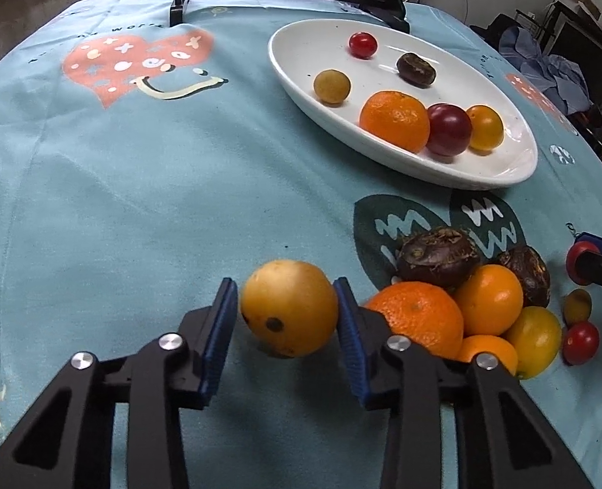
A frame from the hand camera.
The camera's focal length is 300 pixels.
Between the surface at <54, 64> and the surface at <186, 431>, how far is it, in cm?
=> I get 32.4 centimetres.
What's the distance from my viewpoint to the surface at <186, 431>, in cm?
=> It's about 9.8 centimetres away.
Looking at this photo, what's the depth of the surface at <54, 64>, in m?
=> 0.182 metres.
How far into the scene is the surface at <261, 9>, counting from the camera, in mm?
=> 332 millimetres from the camera.
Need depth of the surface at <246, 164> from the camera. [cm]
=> Its depth is about 17.0 centimetres.
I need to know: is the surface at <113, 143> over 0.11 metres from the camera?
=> Yes
